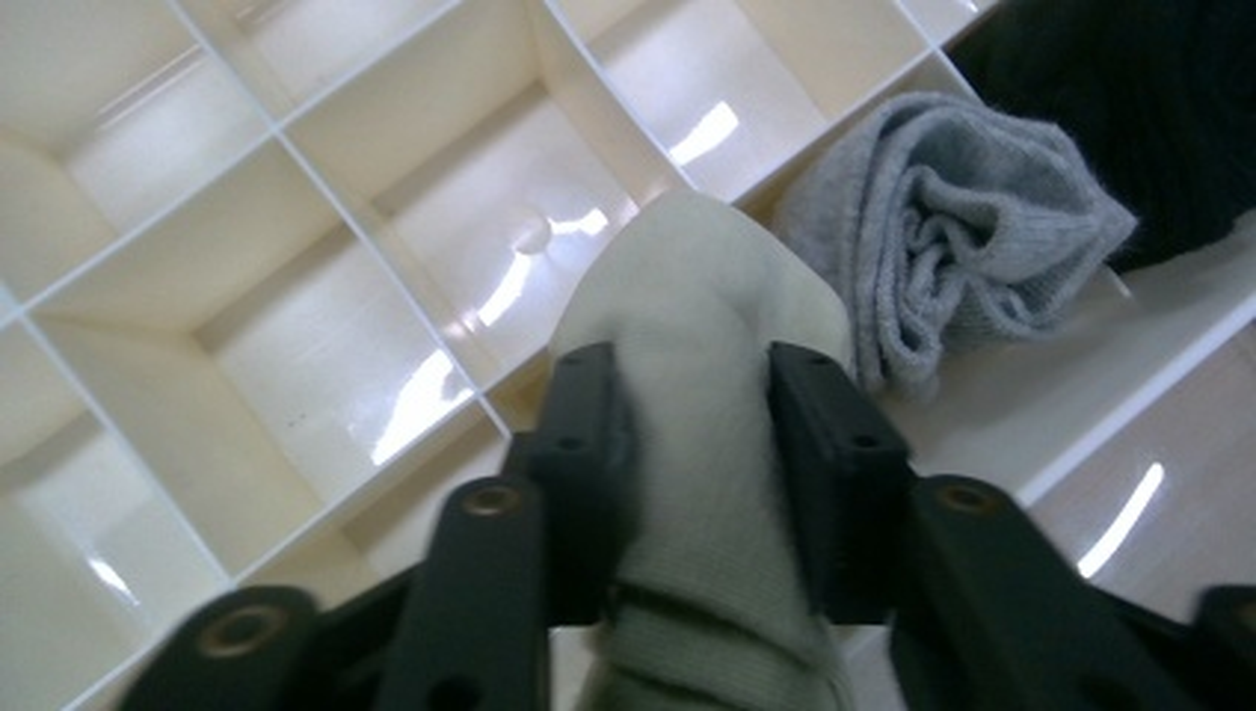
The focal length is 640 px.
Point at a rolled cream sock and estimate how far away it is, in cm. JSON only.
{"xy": [697, 327], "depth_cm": 9.3}
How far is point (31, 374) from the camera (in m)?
0.13
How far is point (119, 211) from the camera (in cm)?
16.3
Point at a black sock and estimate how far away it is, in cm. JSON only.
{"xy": [1141, 90], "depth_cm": 10.9}
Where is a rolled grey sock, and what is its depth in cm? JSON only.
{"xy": [964, 223], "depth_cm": 10.8}
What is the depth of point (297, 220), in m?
0.15
